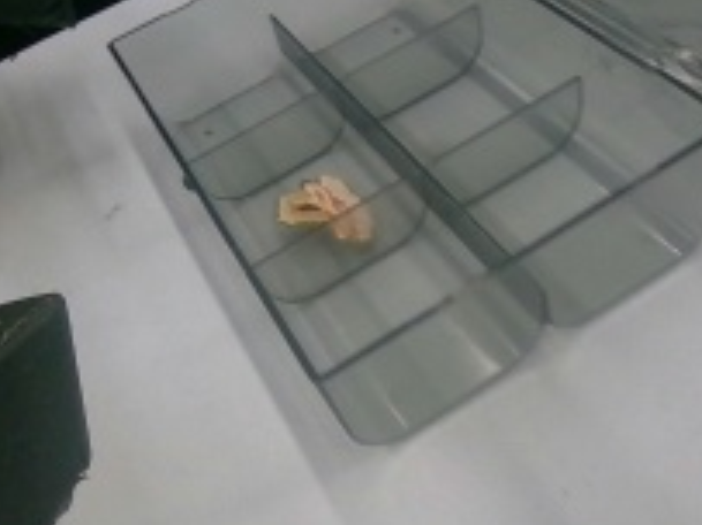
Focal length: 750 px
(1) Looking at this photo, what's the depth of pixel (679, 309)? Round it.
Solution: Looks like 8 in.
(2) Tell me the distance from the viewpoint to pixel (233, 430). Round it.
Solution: About 9 in from the camera.
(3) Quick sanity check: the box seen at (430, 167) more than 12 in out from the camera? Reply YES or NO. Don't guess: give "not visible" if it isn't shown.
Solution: NO
